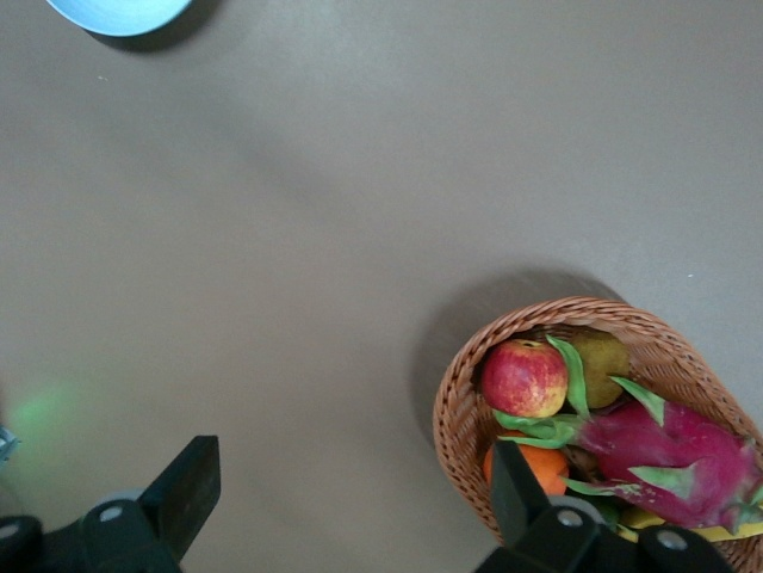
Which half of the photo should I crop off to remove the red apple, right or left? right
A scanner reads this picture one horizontal line at a time, beginning with the bottom line. Which of the red apple or the orange seen at (550,466) does it reach first? the orange
Would the left arm have the shorter reach to the pale blue plate seen at (117,20), if arms stood at the photo's left and right edges? yes
